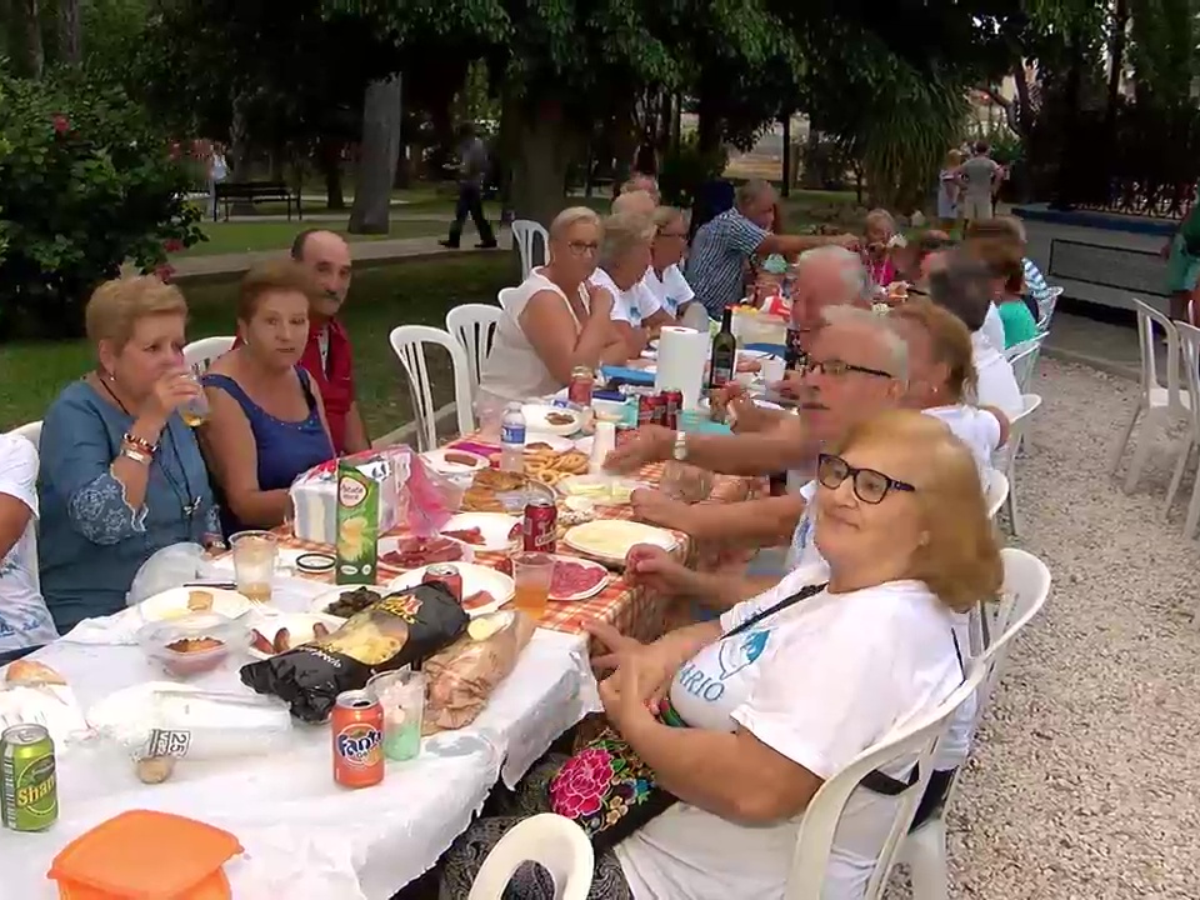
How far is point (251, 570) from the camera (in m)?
2.416
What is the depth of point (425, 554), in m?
2.760
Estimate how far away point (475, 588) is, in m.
2.455
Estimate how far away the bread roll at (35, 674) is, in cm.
194.4
